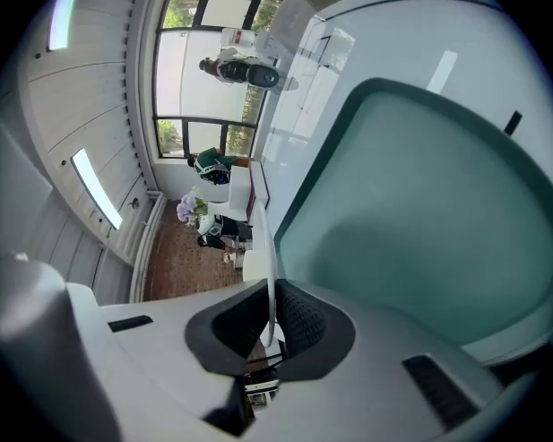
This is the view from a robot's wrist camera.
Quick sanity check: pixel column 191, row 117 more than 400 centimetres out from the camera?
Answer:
No
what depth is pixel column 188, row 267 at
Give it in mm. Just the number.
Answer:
2502
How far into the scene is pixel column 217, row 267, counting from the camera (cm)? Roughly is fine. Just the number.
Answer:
273
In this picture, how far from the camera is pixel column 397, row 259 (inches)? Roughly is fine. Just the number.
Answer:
4
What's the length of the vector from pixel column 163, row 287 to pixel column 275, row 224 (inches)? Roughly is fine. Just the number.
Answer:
123
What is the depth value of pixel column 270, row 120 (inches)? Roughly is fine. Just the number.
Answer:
85
